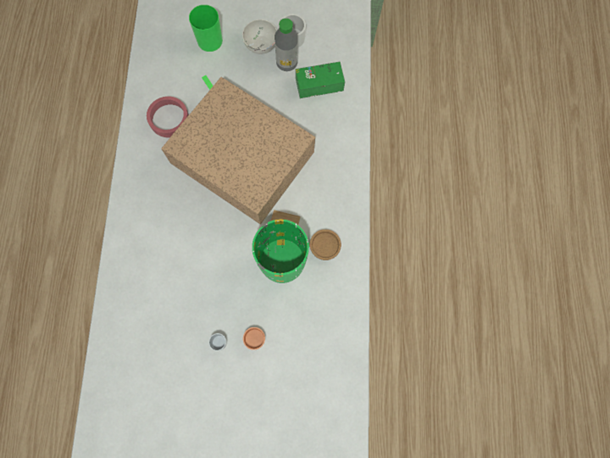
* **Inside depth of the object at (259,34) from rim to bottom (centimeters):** 3.6
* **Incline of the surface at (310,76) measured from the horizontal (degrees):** 0
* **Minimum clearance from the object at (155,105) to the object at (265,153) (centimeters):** 2.5
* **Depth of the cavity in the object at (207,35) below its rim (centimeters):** 8.0
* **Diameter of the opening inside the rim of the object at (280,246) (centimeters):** 10.2
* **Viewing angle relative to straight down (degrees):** 15
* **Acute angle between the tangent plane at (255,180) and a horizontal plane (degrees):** 0
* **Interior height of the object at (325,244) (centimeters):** 1.0
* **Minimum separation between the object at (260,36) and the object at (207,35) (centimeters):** 5.1
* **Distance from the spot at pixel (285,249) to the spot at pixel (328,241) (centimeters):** 9.6
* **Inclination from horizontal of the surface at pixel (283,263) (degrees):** 0
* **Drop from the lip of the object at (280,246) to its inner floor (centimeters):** 13.1
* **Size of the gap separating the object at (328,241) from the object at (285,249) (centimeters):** 1.5
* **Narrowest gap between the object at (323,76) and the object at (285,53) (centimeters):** 2.4
